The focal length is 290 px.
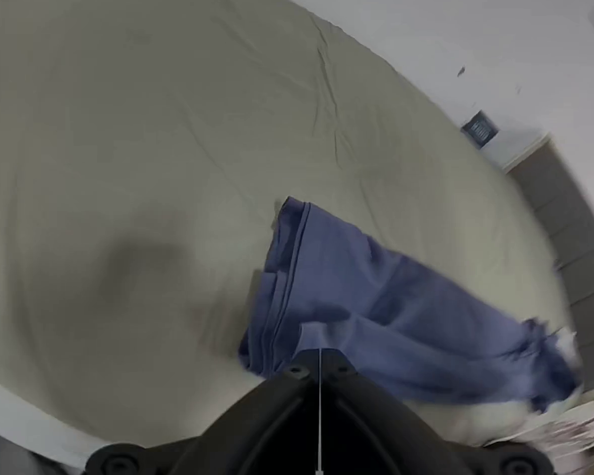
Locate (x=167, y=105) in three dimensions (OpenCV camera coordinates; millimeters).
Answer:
(-130, -128, 245)

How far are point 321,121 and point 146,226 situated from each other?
10.96 inches

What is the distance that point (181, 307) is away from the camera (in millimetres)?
176

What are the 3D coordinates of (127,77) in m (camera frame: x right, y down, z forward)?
(-0.181, -0.164, 0.235)

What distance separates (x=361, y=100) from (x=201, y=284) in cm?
47.2

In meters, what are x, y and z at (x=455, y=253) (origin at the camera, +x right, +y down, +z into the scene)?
(0.252, 0.027, 0.409)

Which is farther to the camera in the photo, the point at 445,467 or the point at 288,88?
the point at 288,88

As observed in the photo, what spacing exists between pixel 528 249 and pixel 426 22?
0.931 meters

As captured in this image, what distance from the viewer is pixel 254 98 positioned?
32.3 centimetres

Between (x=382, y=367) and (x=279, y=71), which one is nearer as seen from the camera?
(x=382, y=367)

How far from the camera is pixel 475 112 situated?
1.080 m

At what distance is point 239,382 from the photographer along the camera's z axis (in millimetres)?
171

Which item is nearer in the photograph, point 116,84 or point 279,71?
point 116,84

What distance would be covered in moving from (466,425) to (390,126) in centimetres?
52.1

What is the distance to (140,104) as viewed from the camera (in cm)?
22.9

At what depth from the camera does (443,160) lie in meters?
0.607

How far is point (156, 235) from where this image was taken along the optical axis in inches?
7.42

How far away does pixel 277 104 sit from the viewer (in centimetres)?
34.1

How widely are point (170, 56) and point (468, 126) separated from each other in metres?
1.340

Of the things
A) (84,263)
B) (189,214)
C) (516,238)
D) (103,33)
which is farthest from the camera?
(516,238)

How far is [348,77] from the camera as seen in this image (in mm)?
543

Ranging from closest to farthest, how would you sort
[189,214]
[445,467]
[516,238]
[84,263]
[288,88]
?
1. [445,467]
2. [84,263]
3. [189,214]
4. [288,88]
5. [516,238]

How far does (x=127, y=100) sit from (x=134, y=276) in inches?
6.86
